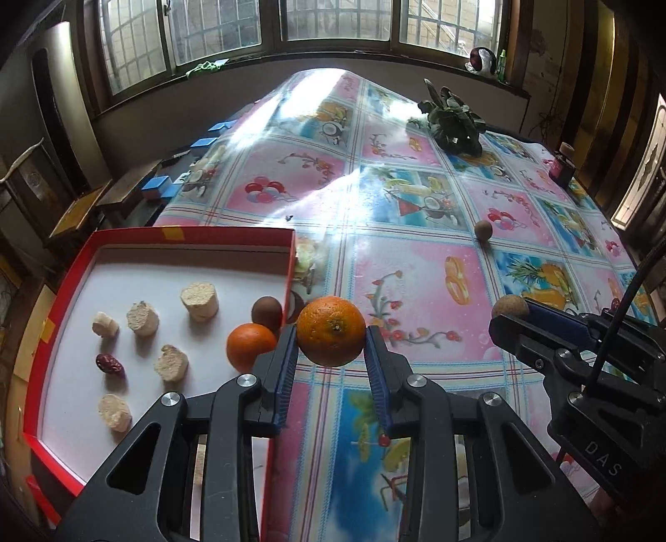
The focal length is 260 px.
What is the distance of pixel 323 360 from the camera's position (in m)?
0.110

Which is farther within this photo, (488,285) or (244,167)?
(244,167)

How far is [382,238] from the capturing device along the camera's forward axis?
24.7 cm

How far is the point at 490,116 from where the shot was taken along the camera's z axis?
100.5 cm

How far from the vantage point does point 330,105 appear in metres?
0.375

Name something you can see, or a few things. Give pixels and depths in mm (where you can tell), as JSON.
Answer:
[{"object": "desk", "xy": [416, 267], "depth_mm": 225}, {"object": "dark round fruit", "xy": [267, 313], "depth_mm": 168}, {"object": "red date", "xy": [110, 364]}, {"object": "red tray", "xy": [63, 288]}]

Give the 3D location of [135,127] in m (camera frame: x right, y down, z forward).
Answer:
(-1.223, -0.909, 1.064)

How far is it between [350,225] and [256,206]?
0.356 feet

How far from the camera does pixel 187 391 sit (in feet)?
0.484

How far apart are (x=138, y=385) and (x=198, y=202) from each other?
0.678 ft

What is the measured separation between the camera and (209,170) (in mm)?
284

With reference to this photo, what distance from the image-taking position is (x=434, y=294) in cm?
20.7

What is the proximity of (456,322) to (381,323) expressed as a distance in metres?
0.064

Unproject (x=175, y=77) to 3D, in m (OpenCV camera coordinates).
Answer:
(-0.871, -1.099, 0.934)

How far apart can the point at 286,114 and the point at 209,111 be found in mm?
1125

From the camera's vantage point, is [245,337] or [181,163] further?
[181,163]

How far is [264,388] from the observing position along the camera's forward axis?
0.076 m

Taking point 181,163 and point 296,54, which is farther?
point 296,54
